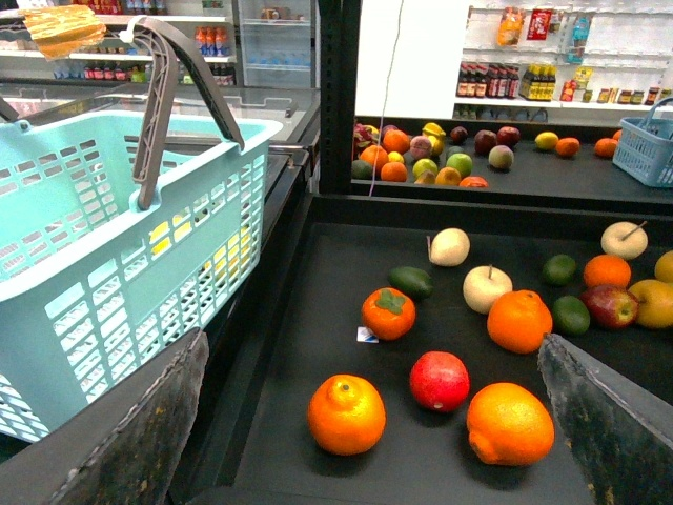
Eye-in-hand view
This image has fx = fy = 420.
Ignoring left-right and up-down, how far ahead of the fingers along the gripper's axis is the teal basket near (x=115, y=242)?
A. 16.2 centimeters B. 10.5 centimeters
A
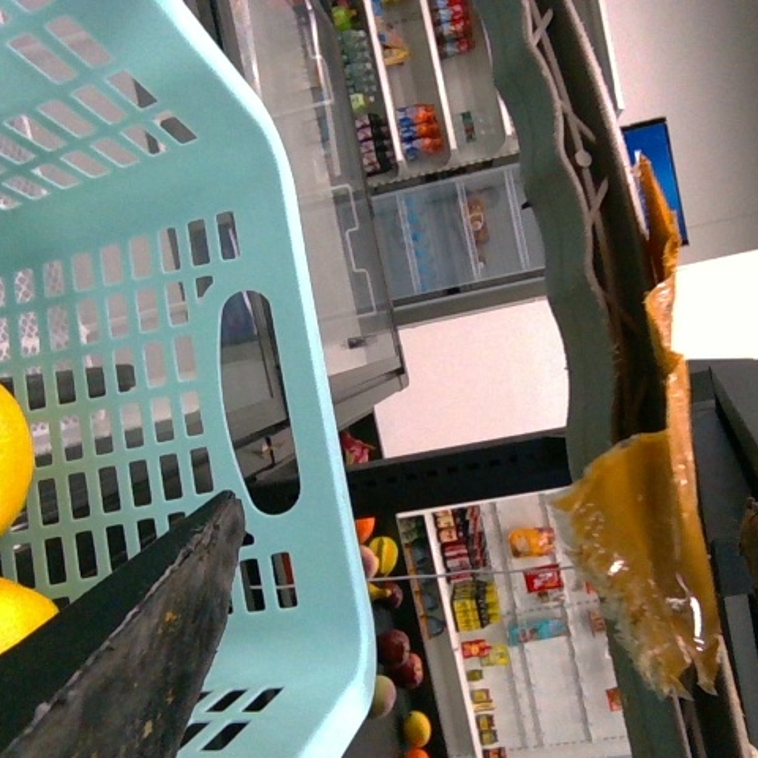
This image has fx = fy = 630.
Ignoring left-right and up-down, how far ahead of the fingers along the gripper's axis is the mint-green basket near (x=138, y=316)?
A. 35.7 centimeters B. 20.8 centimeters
B
